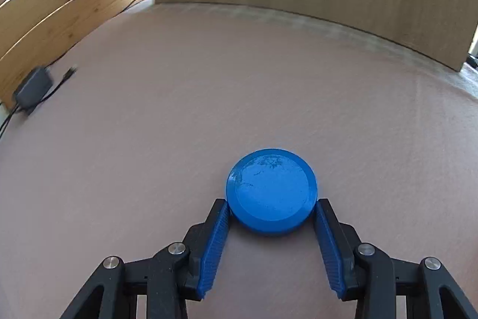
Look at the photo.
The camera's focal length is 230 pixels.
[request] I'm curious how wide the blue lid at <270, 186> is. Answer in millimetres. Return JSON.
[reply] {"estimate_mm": 47}
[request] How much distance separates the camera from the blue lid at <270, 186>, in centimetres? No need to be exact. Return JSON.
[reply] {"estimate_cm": 12}
